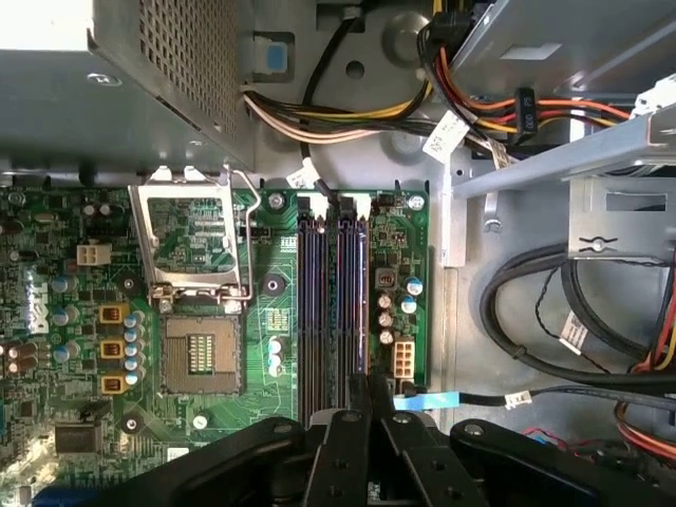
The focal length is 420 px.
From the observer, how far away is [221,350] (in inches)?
8.48

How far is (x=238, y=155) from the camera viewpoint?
185 millimetres

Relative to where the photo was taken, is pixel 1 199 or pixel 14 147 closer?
pixel 14 147

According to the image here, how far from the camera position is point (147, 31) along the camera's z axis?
92mm

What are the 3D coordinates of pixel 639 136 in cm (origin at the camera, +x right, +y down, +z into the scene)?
(6.3, -2.5, 8.6)

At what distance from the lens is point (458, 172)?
220mm

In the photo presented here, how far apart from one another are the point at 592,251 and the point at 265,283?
151mm

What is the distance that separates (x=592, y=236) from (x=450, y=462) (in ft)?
0.429

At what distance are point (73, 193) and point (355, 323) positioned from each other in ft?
0.519

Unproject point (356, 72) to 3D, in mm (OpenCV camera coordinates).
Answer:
(9, -99, 221)

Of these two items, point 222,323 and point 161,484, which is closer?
point 161,484

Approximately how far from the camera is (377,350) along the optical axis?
0.700 ft

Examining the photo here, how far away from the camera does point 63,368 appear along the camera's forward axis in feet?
0.709

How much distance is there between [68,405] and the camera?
0.714 feet

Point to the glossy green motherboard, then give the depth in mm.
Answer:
(275, 286), 216 mm

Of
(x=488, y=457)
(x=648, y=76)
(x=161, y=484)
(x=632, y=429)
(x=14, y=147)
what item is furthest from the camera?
(x=632, y=429)

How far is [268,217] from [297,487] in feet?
0.449

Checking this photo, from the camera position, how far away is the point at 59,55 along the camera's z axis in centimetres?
7.3

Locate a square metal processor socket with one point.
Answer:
(195, 354)
